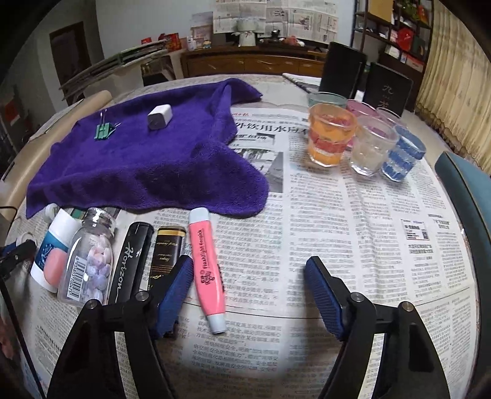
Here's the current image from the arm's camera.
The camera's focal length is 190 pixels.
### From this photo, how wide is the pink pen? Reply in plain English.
That'd be about 0.016 metres.

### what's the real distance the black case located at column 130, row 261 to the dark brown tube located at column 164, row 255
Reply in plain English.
Close to 0.028 metres.

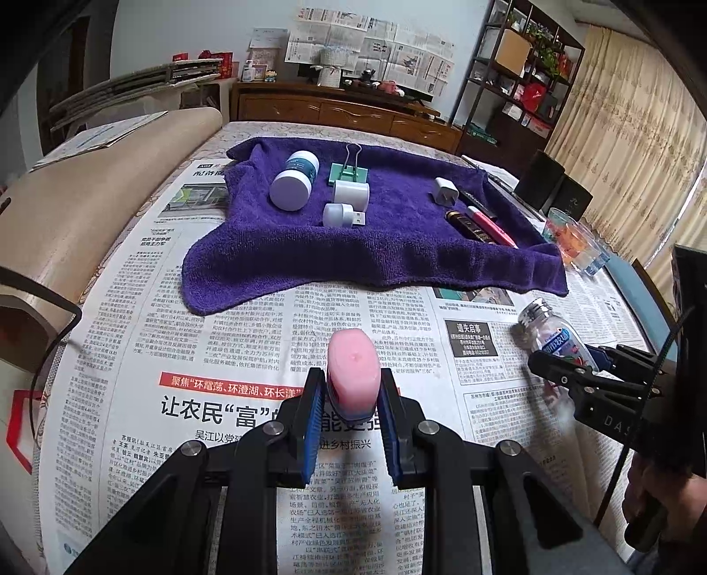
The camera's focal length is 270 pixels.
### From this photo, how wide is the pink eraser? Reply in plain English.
That'd be about 0.019 metres.

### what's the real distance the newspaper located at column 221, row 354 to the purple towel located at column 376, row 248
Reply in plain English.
Close to 0.115 metres.

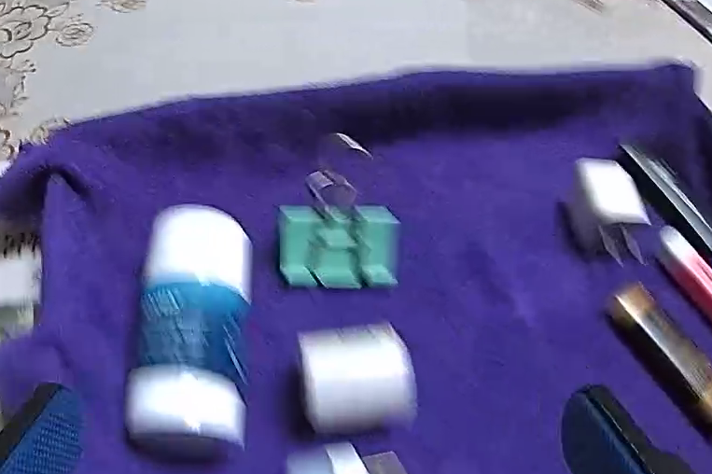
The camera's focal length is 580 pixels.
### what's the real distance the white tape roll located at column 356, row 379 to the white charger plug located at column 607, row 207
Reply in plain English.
Close to 0.134 metres.

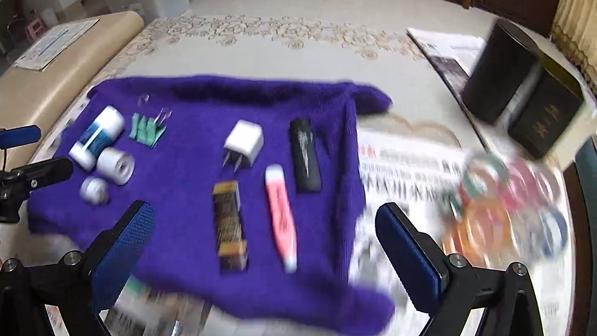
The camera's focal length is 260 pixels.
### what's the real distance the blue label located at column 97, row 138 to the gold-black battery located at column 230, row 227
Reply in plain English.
Close to 0.185 metres.

